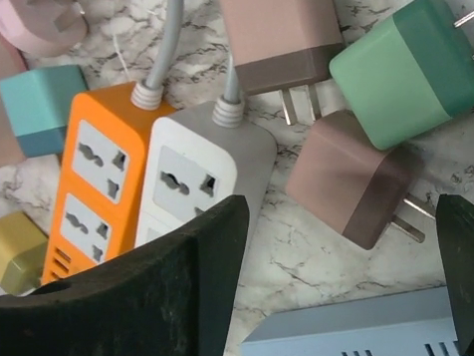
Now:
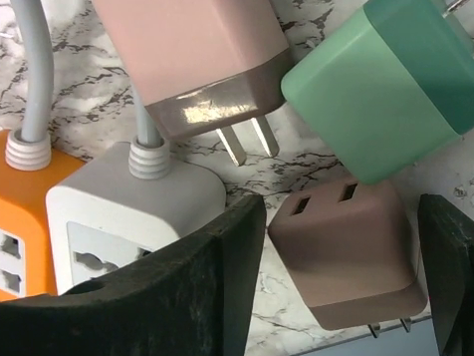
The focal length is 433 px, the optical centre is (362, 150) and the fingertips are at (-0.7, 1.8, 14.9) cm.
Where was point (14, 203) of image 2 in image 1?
[131, 127]
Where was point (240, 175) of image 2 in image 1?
[290, 139]
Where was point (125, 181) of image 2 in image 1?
[209, 124]
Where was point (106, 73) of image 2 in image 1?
[212, 47]
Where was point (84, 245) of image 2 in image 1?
[169, 167]
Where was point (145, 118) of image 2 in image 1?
[233, 78]
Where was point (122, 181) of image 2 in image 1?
[207, 124]
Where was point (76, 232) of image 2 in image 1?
[166, 155]
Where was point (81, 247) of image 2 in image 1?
[166, 168]
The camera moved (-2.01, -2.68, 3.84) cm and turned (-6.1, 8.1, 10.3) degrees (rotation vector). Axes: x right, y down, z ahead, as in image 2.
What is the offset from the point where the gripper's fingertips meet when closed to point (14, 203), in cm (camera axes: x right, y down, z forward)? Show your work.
In image 1: (131, 127)
Lens distortion: small
Without the rotation = (131, 127) rotated by (6.1, -8.1, -10.3) degrees = (39, 128)
Disparity in y = 128 - 203 = -75 px
Pixels from centre = 128 - 150 = -22 px
Depth = (focal length * move down - pixels from centre * move ahead) / disparity = (433 * (-2.68) - (-22) * 3.84) / (-75) = (-1160.44 - (-84.48)) / (-75) = -1075.96 / (-75) = 14.3 cm
Right of the camera ~ -11.7 cm
Down from the camera ~ 1.8 cm
From the fingertips = (right, down, depth) - fingertips = (-11.7, 1.8, 14.3) - (-0.7, 1.8, 14.9) = (-11.0, 0.0, -0.6) cm
Would the fingertips close on that exact spot? no
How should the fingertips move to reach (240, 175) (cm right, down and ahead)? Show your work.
In image 1: (290, 139)
Lens distortion: small
Without the rotation = (290, 139) rotated by (6.1, -8.1, -10.3) degrees = (220, 111)
Disparity in y = 111 - 175 = -64 px
Pixels from centre = 111 - 150 = -39 px
Depth = (focal length * move down - pixels from centre * move ahead) / disparity = (433 * (-2.68) - (-39) * 3.84) / (-64) = (-1160.44 - (-149.76)) / (-64) = -1010.68 / (-64) = 15.8 cm
Right of the camera = (x - centre x) * depth / focal length = (240 - 362) * 15.8 / 433 = -4.5 cm
Down from the camera = (y - centre y) * depth / focal length = (175 - 150) * 15.8 / 433 = 0.9 cm
From the fingertips = (right, down, depth) - fingertips = (-4.5, 0.9, 15.8) - (-0.7, 1.8, 14.9) = (-3.8, -0.9, 0.9) cm
Would the fingertips close on that exact spot? maybe
